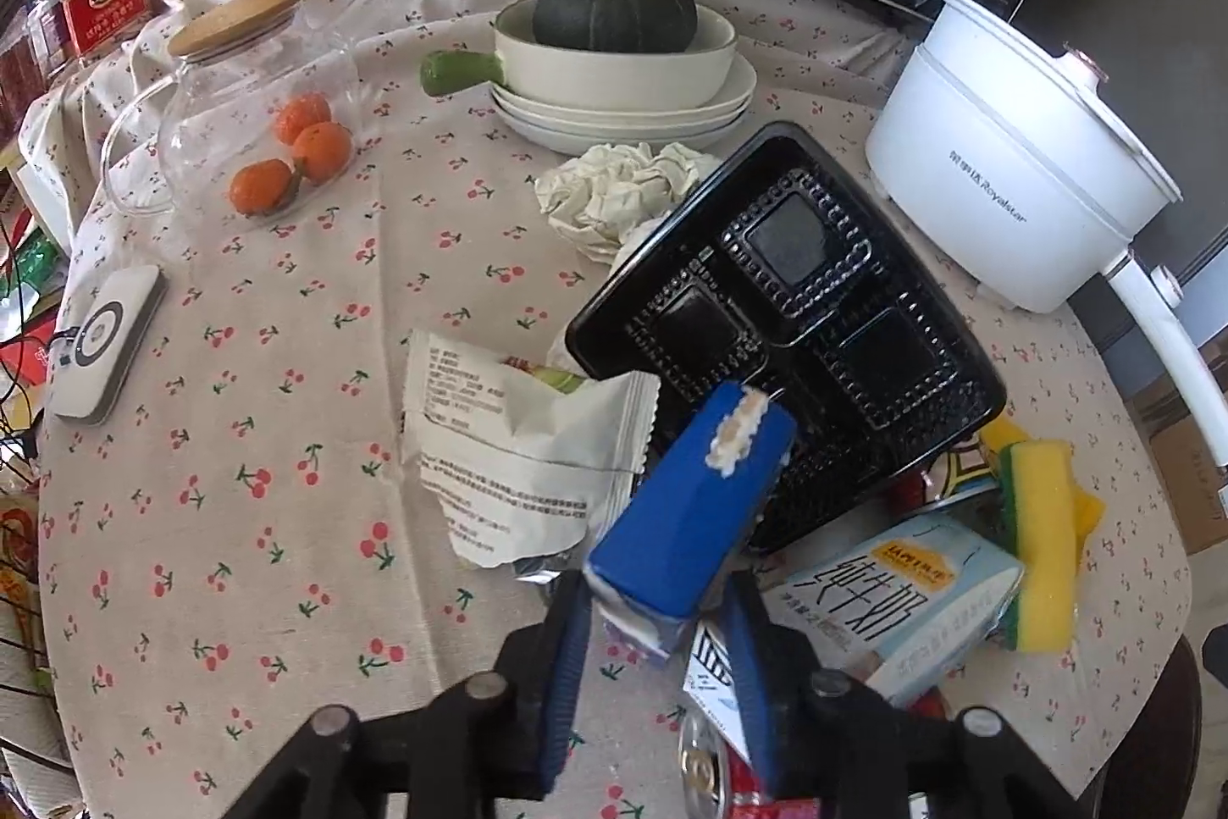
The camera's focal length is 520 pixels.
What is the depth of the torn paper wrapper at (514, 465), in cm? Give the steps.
True span ≈ 6.8 cm
Edges: (495, 565), (534, 366)
Span in pixels = sqrt((534 - 495)^2 + (565 - 366)^2) = 203 px
Distance = focal length * true span / span in pixels = 520 * 6.8 / 203 = 17.4 cm
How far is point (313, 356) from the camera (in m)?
0.192
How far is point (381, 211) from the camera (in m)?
0.231
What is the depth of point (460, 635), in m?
0.166
